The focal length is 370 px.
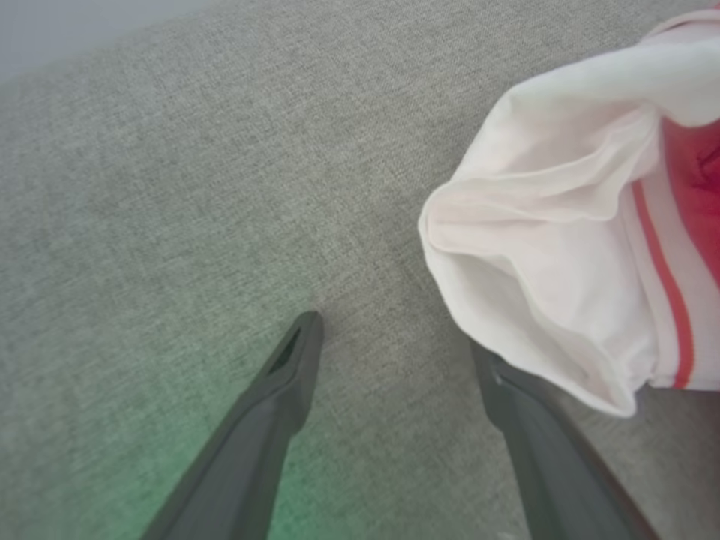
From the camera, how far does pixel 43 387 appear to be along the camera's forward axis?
0.343 feet

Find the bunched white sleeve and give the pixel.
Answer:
[544,254]

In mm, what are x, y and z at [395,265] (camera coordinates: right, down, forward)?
(11, -1, 114)

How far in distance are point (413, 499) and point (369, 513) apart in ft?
0.039

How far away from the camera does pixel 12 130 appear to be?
132 millimetres

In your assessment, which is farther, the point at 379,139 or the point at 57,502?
the point at 379,139

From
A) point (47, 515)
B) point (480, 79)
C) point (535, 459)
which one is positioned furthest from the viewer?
point (480, 79)

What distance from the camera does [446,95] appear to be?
0.437 ft

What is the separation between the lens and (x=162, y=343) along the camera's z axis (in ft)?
0.353

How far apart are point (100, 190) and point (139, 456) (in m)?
0.080

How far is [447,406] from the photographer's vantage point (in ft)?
0.337

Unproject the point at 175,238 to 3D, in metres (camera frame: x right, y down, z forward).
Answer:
(-0.055, -0.009, 0.117)

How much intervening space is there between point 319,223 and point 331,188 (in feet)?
0.043

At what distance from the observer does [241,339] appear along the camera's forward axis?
0.108m

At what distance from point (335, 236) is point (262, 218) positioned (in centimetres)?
2.3

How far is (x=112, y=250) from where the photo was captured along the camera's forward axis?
0.116 m

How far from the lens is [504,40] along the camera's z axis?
0.139 metres
